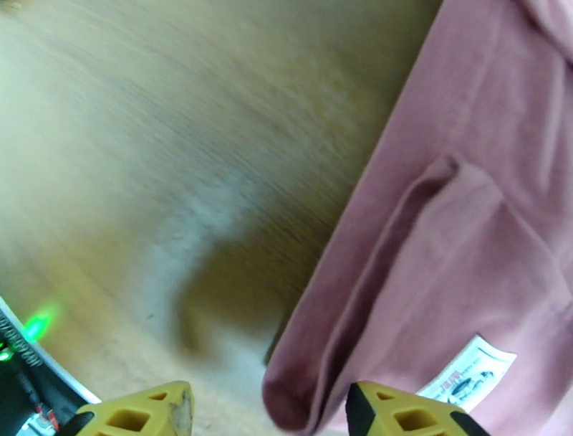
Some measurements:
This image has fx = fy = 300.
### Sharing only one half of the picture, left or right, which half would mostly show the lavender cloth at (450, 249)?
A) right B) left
A

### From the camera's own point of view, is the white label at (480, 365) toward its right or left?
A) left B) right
B

